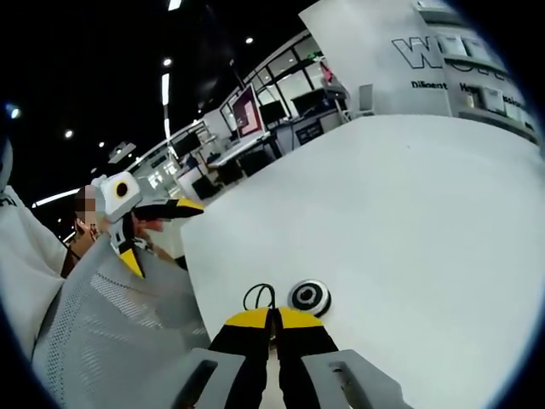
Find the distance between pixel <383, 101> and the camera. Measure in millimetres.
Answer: 1413
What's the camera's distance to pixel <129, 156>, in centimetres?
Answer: 366.4
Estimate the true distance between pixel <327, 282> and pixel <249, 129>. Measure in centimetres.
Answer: 80.1
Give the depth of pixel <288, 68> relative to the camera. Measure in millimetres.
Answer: 2784
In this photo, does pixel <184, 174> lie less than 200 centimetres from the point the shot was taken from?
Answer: No
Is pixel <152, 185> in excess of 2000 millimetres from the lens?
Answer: Yes
